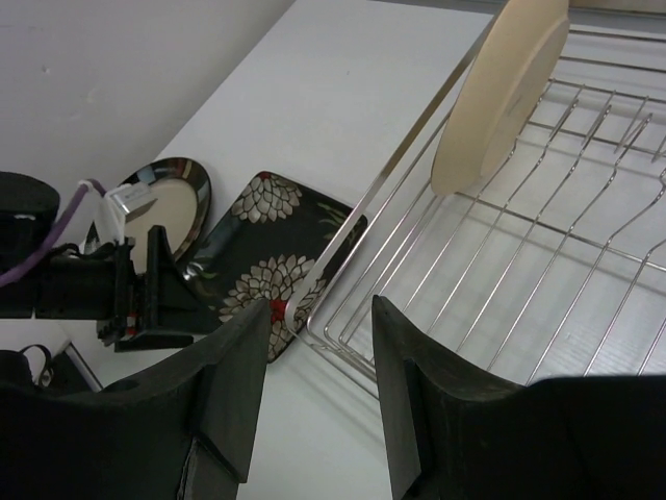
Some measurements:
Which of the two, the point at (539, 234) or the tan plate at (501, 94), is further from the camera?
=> point at (539, 234)
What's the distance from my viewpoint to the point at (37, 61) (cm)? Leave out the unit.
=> 55.5
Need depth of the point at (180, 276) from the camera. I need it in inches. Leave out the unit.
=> 15.6
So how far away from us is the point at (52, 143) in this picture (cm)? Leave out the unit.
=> 61.1
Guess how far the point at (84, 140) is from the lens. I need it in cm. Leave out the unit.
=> 63.9
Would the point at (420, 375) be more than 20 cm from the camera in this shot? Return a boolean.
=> false
